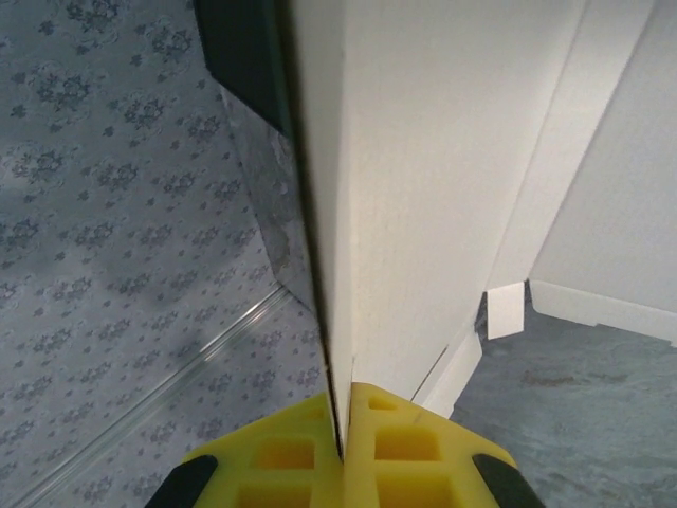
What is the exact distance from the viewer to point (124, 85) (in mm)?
466

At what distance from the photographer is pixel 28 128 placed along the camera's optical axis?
0.423 meters

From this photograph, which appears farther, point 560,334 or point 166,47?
point 166,47

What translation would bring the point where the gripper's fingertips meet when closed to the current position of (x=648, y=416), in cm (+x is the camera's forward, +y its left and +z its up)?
(23.9, -25.0, -9.6)

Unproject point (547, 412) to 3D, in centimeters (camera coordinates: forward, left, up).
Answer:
(43.8, -22.2, -16.8)

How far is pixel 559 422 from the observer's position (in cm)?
43.3

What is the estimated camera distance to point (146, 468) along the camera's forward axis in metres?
0.729

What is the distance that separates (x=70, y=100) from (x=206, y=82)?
162 mm

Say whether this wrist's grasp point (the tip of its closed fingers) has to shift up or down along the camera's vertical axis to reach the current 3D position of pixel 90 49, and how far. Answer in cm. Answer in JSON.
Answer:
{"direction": "up", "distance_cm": 24.8}

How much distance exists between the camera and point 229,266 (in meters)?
0.769

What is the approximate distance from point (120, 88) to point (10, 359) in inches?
15.41

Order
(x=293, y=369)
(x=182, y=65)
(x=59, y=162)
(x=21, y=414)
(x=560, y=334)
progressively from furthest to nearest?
(x=293, y=369), (x=21, y=414), (x=182, y=65), (x=59, y=162), (x=560, y=334)

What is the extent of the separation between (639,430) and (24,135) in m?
0.649

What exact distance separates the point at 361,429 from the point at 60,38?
0.495 meters

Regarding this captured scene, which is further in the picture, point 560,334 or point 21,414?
point 21,414

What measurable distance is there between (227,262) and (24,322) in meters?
0.314

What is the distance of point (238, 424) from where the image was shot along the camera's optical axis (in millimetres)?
765

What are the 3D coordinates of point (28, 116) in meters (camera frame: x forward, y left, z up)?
(0.417, 0.318, 0.140)

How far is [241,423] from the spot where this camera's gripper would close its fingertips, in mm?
751

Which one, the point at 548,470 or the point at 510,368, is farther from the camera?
the point at 548,470

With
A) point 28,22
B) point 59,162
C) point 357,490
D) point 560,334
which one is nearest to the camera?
point 357,490

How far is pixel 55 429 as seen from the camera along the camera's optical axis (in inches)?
26.68

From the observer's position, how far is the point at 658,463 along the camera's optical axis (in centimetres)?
35.7

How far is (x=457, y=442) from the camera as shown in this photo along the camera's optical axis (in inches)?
2.63

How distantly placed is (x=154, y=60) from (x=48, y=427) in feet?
1.961

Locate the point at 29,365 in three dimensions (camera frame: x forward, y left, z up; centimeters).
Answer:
(57.6, 43.8, -15.7)

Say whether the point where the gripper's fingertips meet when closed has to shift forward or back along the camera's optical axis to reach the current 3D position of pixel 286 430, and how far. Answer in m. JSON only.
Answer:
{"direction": "back", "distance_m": 0.020}
